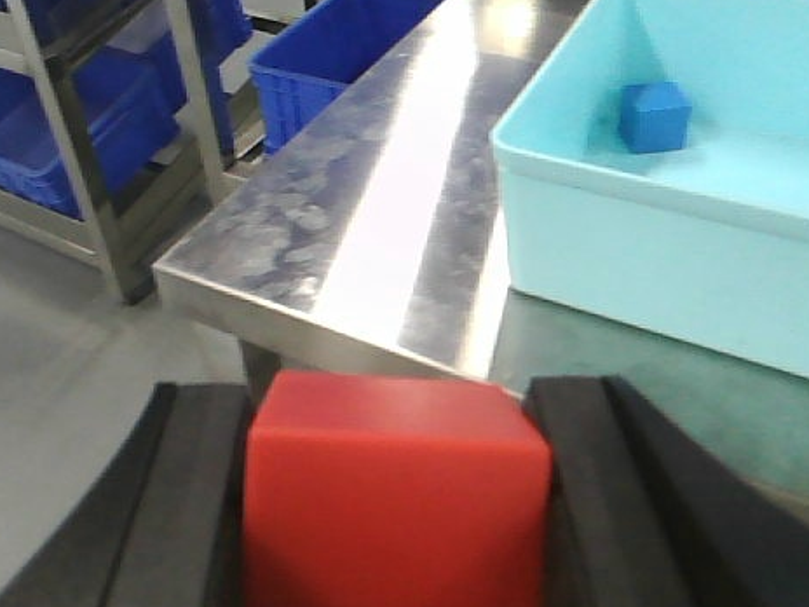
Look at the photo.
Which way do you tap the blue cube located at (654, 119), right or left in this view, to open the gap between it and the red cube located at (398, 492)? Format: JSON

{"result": "right"}

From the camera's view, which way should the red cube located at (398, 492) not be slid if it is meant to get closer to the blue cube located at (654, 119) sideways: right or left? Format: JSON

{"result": "left"}

